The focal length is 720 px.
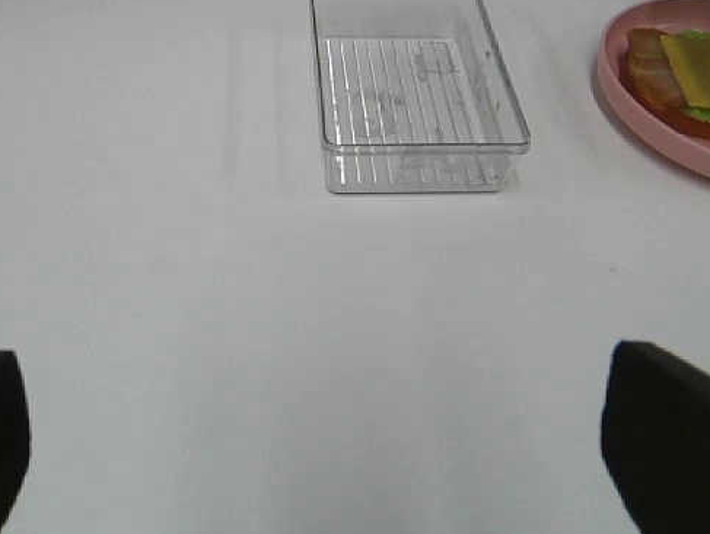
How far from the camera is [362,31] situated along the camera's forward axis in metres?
0.579

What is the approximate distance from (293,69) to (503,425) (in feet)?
1.017

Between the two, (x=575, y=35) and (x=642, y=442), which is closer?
(x=642, y=442)

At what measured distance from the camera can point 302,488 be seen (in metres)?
0.361

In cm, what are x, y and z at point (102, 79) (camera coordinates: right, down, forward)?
(-18.9, -14.0, 52.4)

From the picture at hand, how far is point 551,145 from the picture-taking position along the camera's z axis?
0.521 m

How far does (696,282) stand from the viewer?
458mm

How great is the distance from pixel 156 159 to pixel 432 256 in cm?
19.7

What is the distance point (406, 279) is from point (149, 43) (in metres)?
0.290

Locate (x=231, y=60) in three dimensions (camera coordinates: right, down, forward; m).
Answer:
(-0.097, -0.161, 0.549)

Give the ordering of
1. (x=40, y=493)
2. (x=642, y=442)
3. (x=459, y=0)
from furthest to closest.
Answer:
(x=459, y=0)
(x=40, y=493)
(x=642, y=442)

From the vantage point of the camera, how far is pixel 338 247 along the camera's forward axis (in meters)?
0.451

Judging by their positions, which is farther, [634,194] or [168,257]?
[634,194]

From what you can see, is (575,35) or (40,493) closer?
(40,493)

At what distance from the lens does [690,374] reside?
0.109 metres

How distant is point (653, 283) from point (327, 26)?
0.313 meters

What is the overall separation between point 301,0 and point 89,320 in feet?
1.120

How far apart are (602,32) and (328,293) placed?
311 millimetres

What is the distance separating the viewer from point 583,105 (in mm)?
548

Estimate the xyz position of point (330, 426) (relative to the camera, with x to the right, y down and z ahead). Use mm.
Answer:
(-13, 82, 381)

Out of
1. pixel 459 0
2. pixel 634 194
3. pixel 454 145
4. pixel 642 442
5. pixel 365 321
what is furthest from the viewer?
pixel 459 0

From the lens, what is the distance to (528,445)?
385mm

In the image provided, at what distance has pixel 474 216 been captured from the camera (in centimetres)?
47.5
